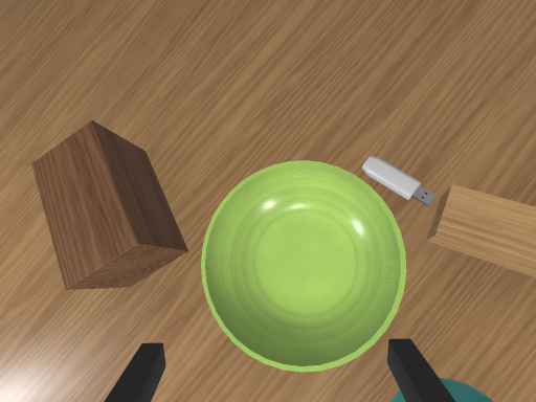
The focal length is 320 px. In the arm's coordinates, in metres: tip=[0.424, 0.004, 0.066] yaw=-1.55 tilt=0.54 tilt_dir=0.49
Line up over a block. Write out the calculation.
Block: pixel (487, 228)
Going straight down, the gripper lands at: (315, 319)
Gap right in the image: about 0.102 m
Gap up in the image: about 0.052 m
Image right, in the arm's axes = (cos(yaw), sin(yaw)) = (cos(-1.55), sin(-1.55)) = (0.021, -1.000)
Image up, in the arm's axes = (-sin(yaw), cos(yaw)) = (1.000, 0.021)
Move = gap right * image right + gap up * image up = 0.102 * (0.021, -1.000) + 0.052 * (1.000, 0.021) = (0.054, -0.101) m
Goal = tip + move = (0.424, 0.004) + (0.054, -0.101) = (0.478, -0.097) m
Distance to move = sqrt(0.054^2 + (-0.101)^2) = 0.115 m
Already lined up (within 0.02 m)? 0.115 >= 0.02, so no
